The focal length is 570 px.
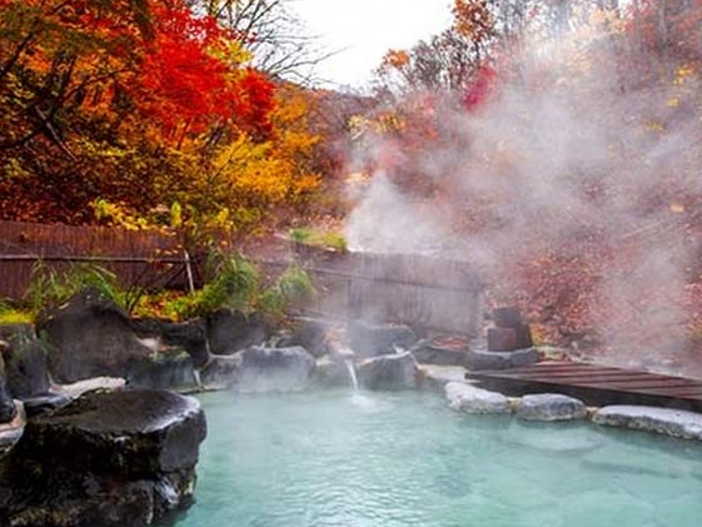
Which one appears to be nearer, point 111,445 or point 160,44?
point 111,445

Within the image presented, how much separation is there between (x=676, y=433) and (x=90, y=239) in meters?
7.59

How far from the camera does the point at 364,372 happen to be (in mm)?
7627

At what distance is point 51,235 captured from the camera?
25.4ft

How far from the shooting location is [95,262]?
8.05 m

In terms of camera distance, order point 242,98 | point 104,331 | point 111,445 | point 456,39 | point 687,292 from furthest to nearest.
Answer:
point 456,39 > point 242,98 > point 687,292 > point 104,331 > point 111,445

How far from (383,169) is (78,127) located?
10.8 metres

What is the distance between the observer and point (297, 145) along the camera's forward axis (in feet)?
52.5

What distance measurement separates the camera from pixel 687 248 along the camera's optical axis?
9457 millimetres

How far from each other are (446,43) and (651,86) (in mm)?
7090

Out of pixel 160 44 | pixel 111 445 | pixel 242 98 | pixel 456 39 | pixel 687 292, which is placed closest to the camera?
pixel 111 445

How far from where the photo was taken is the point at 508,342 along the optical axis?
23.6ft

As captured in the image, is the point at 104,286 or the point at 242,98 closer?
the point at 104,286

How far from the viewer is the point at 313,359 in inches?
304

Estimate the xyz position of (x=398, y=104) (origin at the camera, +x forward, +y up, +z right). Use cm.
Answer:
(2095, 585, 176)

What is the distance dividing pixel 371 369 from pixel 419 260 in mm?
1882

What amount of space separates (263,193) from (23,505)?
9877mm

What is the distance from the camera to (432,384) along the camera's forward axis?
7.34m

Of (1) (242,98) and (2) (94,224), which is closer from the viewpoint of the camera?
(2) (94,224)

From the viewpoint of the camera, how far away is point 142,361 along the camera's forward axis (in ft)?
21.9

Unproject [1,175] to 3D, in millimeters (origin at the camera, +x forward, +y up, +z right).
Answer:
(9333, 1402, -5604)

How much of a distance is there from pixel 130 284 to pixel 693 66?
1552 centimetres

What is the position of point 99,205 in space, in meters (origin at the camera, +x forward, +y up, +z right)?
(8.89, 0.88, -3.87)
